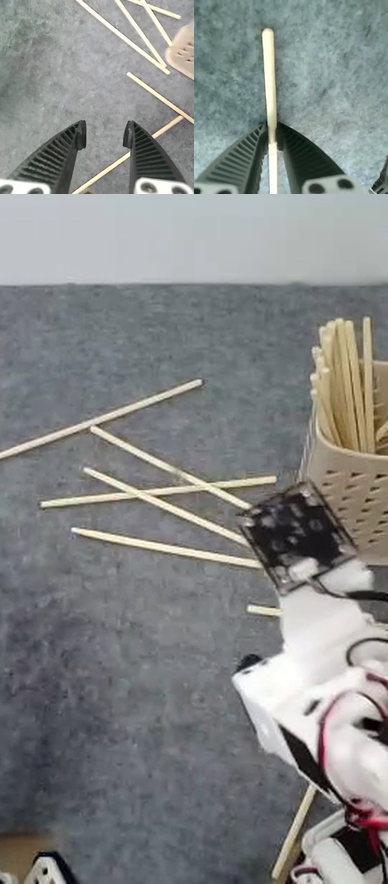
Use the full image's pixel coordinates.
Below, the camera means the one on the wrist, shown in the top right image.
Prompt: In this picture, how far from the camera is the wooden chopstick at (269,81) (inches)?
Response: about 4.2 inches

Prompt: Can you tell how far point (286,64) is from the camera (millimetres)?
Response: about 106 millimetres

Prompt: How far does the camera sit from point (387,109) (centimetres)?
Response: about 15.3 centimetres

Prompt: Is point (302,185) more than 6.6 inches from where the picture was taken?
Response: no

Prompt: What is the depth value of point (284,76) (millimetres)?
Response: about 109 millimetres

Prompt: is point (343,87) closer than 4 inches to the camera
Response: no

